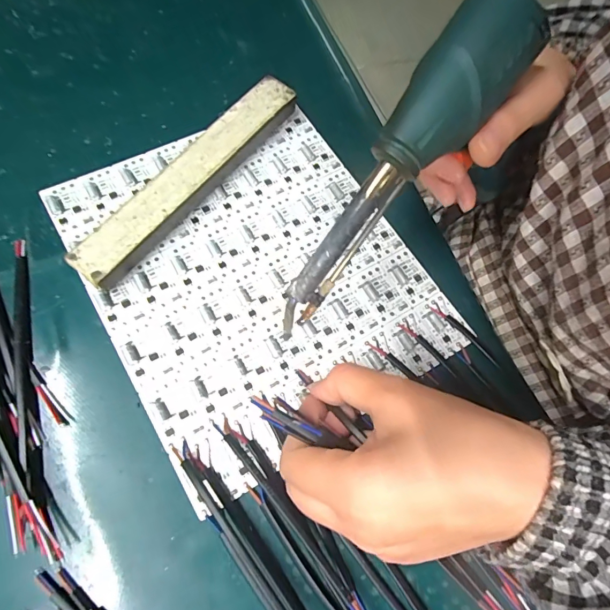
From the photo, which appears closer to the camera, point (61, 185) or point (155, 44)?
point (61, 185)

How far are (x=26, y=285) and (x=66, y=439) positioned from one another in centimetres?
10.2

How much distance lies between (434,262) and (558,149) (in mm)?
101

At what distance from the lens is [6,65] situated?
0.312m

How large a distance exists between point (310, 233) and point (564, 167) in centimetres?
15.4

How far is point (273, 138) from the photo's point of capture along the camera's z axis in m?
0.312

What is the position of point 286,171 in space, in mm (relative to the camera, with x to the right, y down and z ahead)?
(-14, -102, 304)

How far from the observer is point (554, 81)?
20.4cm

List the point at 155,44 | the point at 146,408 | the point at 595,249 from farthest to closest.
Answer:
1. the point at 155,44
2. the point at 146,408
3. the point at 595,249

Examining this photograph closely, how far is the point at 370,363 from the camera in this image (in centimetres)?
25.4

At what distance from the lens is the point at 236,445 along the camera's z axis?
8.65 inches

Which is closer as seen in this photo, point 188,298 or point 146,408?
point 146,408

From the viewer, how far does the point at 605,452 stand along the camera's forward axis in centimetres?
17.2

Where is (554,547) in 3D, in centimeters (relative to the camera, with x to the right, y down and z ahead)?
(10.1, 9.9, 16.1)

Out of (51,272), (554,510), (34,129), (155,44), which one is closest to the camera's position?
(554,510)

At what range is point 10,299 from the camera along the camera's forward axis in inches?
9.61

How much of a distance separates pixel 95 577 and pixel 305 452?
12.8 cm

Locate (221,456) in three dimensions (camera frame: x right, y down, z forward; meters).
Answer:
(-0.048, 0.087, 0.225)

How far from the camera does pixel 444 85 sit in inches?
7.30

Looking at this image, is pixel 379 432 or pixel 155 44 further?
pixel 155 44

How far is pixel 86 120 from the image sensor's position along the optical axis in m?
0.300

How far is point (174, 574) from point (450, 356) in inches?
8.04

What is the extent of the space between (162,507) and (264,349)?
0.105 metres
